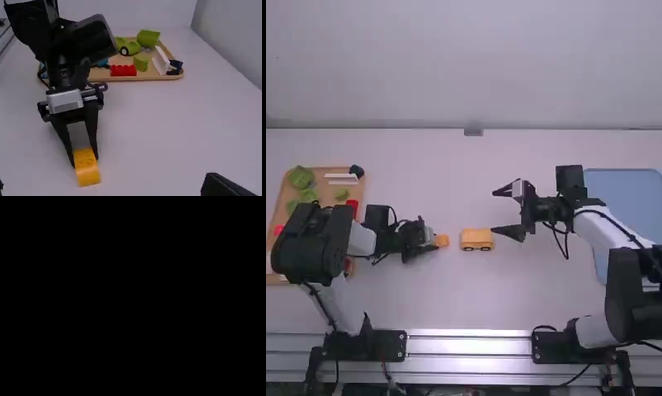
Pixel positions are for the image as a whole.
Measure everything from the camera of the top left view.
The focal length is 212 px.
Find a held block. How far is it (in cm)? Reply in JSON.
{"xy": [86, 167], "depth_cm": 30.2}
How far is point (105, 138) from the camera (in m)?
0.377
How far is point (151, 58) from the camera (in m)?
0.621
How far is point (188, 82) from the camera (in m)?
0.528
